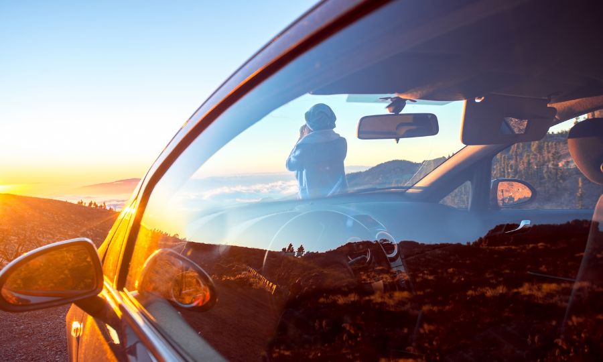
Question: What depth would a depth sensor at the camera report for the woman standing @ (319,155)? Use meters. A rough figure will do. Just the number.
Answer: 4.0

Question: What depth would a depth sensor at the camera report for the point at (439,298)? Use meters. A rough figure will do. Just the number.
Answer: 3.1

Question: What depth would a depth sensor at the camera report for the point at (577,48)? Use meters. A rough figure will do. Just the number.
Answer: 2.9

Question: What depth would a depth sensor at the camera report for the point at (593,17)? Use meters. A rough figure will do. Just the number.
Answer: 2.7

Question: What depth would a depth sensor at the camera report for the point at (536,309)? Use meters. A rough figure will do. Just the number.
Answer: 2.8

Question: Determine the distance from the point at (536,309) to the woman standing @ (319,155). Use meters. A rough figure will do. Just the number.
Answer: 2.0

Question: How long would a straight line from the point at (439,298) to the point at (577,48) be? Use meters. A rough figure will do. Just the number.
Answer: 1.8

